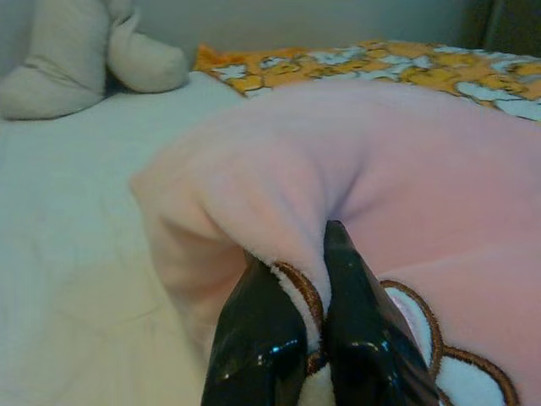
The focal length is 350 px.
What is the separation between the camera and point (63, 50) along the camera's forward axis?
34.09 inches

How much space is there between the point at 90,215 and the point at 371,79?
2.519 feet

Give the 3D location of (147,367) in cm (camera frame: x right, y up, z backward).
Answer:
(-10.9, -14.2, -29.9)

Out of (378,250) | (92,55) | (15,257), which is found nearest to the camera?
(378,250)

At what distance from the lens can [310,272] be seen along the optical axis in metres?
0.06

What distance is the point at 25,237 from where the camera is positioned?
468 millimetres

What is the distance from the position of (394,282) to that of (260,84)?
3.037ft

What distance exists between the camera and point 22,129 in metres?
0.83

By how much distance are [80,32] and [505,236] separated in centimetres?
104.1

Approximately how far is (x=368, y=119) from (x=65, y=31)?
998 millimetres

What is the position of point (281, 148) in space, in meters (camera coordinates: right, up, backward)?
(0.002, 0.015, -0.096)

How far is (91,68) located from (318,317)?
1.04 m

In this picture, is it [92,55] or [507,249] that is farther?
[92,55]

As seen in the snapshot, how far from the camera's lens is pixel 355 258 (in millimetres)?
68

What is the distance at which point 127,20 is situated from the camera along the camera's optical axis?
922mm

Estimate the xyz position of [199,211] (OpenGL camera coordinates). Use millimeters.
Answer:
(-19, -2, -90)

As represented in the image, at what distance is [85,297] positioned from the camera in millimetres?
370

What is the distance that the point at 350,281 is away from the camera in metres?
0.06

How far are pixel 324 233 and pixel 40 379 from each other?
13.24 inches

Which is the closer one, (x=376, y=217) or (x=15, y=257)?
(x=376, y=217)

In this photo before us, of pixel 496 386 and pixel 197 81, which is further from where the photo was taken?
pixel 197 81

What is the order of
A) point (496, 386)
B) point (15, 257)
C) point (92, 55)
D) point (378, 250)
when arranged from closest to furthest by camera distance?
point (496, 386)
point (378, 250)
point (15, 257)
point (92, 55)

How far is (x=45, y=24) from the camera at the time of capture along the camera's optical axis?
86.6 centimetres
